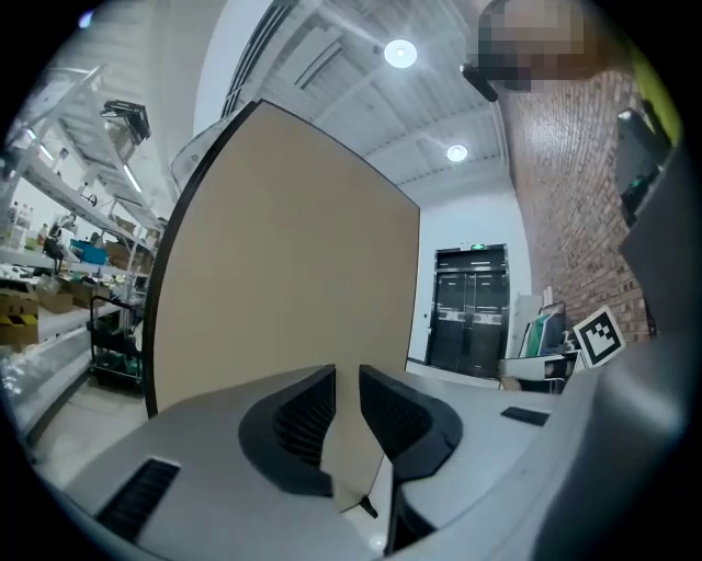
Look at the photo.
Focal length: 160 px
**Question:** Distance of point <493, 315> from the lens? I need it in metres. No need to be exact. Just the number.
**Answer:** 3.1

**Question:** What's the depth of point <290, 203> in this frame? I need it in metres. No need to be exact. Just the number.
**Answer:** 0.4

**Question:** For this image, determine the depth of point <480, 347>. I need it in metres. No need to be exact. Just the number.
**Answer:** 3.1

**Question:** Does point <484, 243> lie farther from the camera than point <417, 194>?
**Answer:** Nope.

